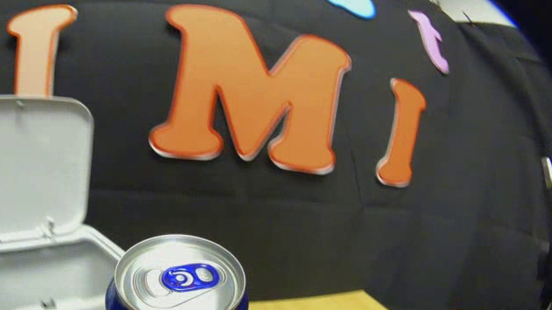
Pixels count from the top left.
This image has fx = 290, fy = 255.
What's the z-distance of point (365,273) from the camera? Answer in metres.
It's 0.790 metres away.
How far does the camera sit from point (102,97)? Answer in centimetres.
Approximately 40.7 centimetres.
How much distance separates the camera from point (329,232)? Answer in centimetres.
The depth is 67.7 centimetres.
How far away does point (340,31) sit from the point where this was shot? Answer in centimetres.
59.1 centimetres or so.
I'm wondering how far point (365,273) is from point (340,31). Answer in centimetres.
That's roughly 75.4 centimetres.
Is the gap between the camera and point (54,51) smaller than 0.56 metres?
Yes
